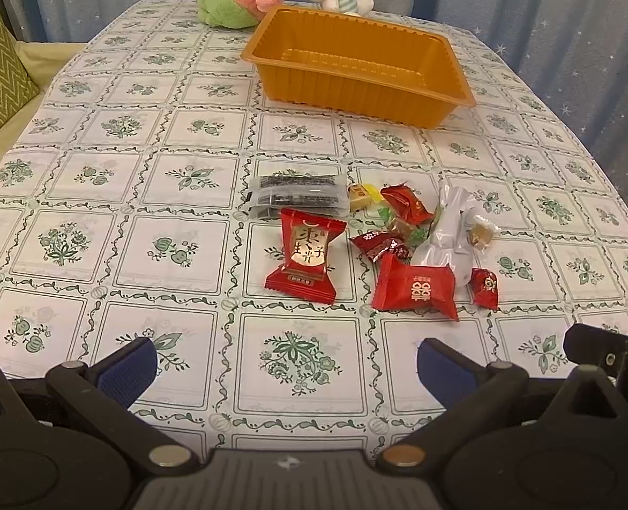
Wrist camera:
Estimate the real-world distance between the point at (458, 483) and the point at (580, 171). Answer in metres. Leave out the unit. 0.574
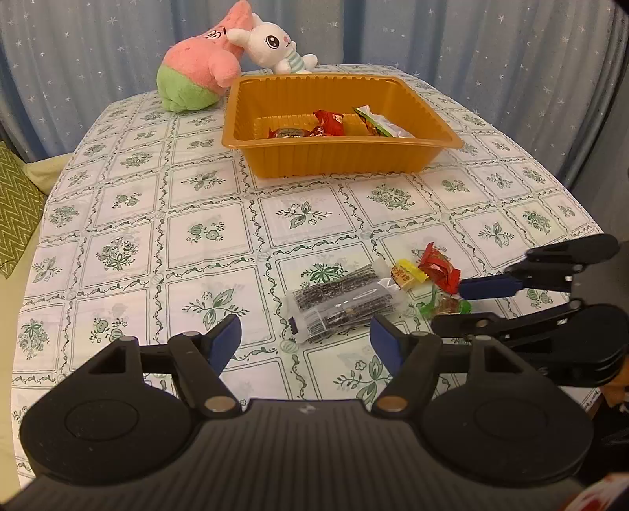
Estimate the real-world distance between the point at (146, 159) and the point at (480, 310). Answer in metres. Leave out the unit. 0.442
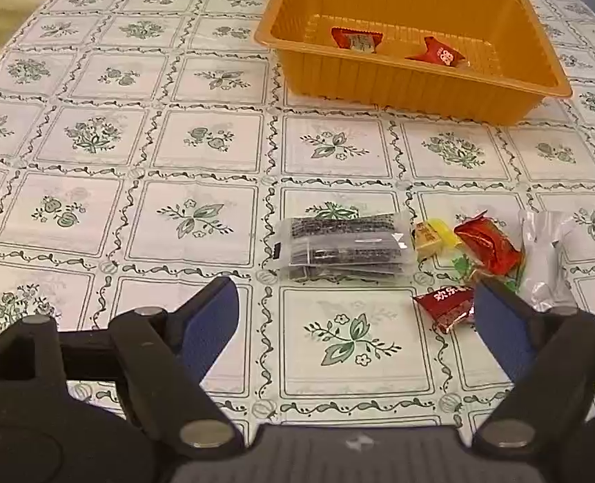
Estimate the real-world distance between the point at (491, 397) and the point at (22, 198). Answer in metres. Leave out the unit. 0.340
